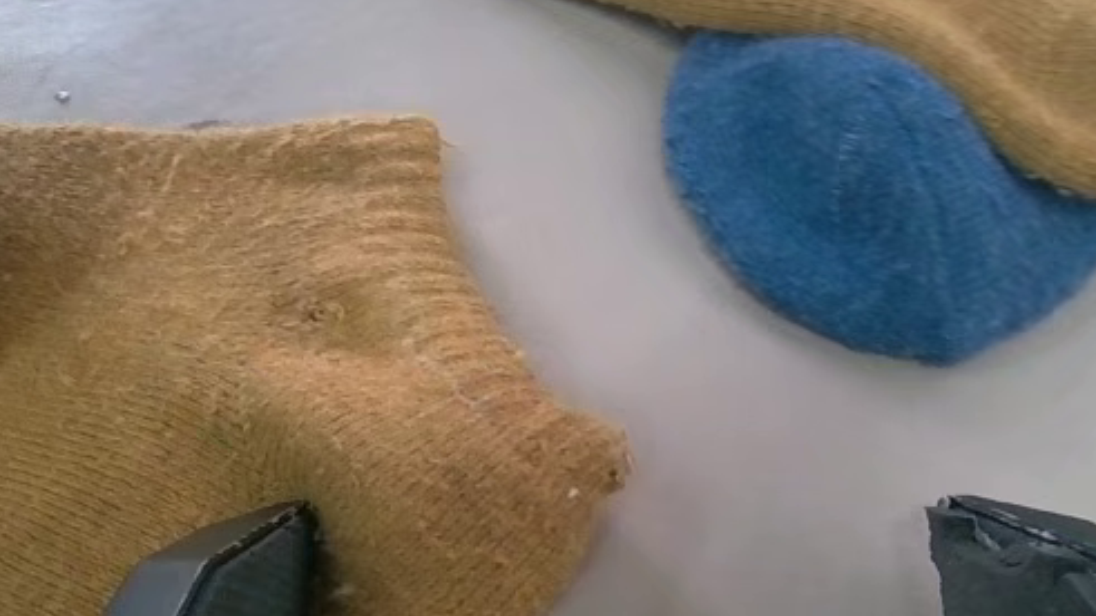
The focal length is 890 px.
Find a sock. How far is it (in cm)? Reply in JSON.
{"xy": [838, 177], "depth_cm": 12.1}
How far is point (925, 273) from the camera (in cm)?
11.9
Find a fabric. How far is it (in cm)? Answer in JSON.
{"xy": [179, 329], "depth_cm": 10.8}
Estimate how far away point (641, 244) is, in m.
0.135
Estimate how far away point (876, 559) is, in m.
0.108
